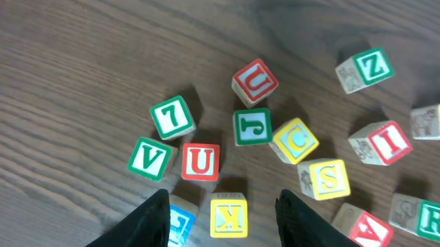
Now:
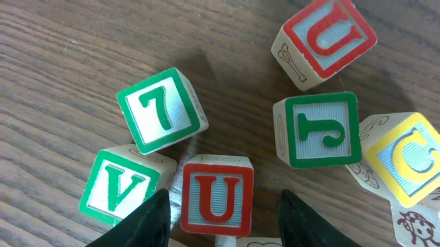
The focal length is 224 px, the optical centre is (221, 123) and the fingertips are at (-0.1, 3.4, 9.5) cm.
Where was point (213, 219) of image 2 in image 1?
[198, 171]
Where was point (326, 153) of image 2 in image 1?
[254, 137]
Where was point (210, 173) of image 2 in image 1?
[197, 148]
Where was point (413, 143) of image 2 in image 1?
[296, 132]
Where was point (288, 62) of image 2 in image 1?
[238, 93]
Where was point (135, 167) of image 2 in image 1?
[158, 145]
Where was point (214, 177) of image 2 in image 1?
[199, 150]
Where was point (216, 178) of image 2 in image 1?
[200, 150]
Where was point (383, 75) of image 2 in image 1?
[292, 100]
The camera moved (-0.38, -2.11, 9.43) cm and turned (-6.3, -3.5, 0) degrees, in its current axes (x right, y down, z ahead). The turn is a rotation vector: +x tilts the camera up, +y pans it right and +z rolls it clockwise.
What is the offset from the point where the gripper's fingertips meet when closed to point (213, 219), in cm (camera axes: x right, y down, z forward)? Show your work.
Same point in image 1: (198, 171)
Lens distortion: small
Without the rotation = (198, 171) rotated by (6.3, 3.5, 0) degrees = (212, 146)
Shift in y = 146 − 219 = -73 px
Pixels from centre = 146 − 123 = 23 px
Depth = (focal length × move down − pixels from centre × move ahead) / shift = (224 × (-2.11) − 23 × 9.43) / (-73) = (-472.64 − 216.89) / (-73) = -689.53 / (-73) = 9.4 cm
Right of the camera = (x − centre x) × depth / focal length = (213 − 221) × 9.4 / 224 = -0.3 cm
Down from the camera = (y − centre y) × depth / focal length = (219 − 123) × 9.4 / 224 = 4.0 cm
Offset = (right, down, depth) − fingertips = (-0.3, 4.0, 9.4) − (-0.1, 3.4, 9.5) = (-0.2, 0.6, -0.1) cm
If I closed now, would that point be between the fingertips? yes
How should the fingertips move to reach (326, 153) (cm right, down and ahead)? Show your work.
Same point in image 1: (254, 137)
Lens distortion: small
Without the rotation = (254, 137) rotated by (6.3, 3.5, 0) degrees = (268, 112)
Shift in x = 268 − 326 = -58 px
Pixels from centre = 268 − 221 = 47 px
Depth = (focal length × move right − pixels from centre × move ahead) / shift = (224 × (-0.38) − 47 × 9.43) / (-58) = (-85.12 − 443.21) / (-58) = -528.33 / (-58) = 9.1 cm
Right of the camera = (x − centre x) × depth / focal length = (326 − 221) × 9.1 / 224 = 4.3 cm
Down from the camera = (y − centre y) × depth / focal length = (153 − 123) × 9.1 / 224 = 1.2 cm
Offset = (right, down, depth) − fingertips = (4.3, 1.2, 9.1) − (-0.1, 3.4, 9.5) = (4.4, -2.2, -0.4) cm
If I closed now, would that point be between the fingertips? no
